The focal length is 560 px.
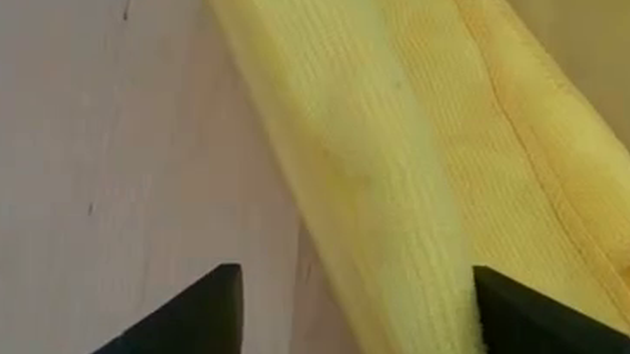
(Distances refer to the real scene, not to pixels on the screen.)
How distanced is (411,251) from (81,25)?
6.65 inches

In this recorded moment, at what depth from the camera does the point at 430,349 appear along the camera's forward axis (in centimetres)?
9.4

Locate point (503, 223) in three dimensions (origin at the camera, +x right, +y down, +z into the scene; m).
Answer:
(0.054, 0.014, 0.164)

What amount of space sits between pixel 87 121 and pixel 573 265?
16.2 cm

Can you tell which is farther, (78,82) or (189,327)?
(78,82)

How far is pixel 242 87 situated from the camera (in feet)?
0.67

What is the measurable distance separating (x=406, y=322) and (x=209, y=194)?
0.10 meters

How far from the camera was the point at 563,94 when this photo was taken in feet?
0.60

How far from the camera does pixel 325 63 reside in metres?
0.12

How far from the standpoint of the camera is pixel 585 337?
7.6 centimetres

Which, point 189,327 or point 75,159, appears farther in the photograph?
point 75,159

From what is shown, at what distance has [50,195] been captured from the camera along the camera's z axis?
17.9 cm

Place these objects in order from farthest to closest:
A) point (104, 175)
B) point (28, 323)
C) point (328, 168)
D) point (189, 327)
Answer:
point (104, 175) > point (28, 323) > point (328, 168) > point (189, 327)

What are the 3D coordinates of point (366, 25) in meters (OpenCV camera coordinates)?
(0.011, -0.033, 0.125)

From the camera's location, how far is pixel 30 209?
6.94 inches

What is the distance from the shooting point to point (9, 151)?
0.18 m

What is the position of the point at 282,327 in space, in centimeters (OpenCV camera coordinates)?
(-1.0, 4.5, 16.5)

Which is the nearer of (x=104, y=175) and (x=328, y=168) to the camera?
(x=328, y=168)

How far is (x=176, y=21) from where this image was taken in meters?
0.21

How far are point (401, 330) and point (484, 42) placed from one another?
0.423 feet

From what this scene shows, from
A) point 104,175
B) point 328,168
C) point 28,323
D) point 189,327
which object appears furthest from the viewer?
point 104,175

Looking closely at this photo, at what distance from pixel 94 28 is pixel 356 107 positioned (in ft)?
0.46

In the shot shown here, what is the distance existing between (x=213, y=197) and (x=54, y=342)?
2.56 inches
